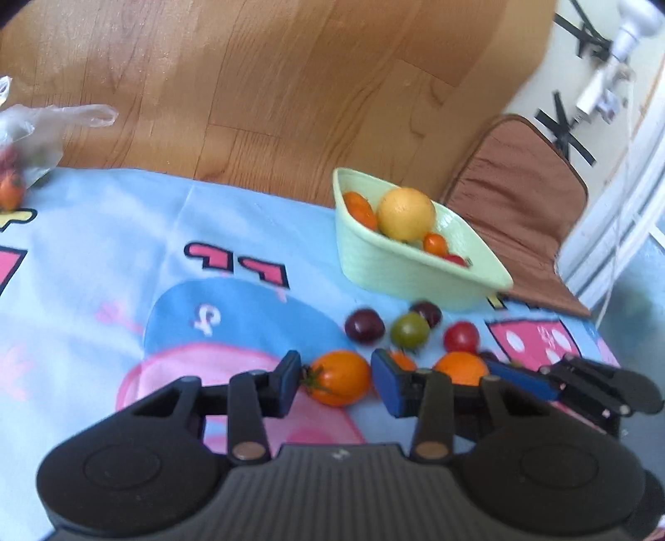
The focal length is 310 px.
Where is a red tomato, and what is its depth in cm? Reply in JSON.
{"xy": [462, 337], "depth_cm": 20.9}
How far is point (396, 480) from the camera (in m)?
0.05
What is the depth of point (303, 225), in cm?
28.7
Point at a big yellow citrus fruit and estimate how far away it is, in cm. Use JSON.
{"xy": [405, 213], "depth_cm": 29.9}
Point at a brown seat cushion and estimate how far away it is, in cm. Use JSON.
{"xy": [515, 190], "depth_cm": 41.9}
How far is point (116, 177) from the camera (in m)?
0.23
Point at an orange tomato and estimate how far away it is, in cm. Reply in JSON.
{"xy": [338, 378], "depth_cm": 14.2}
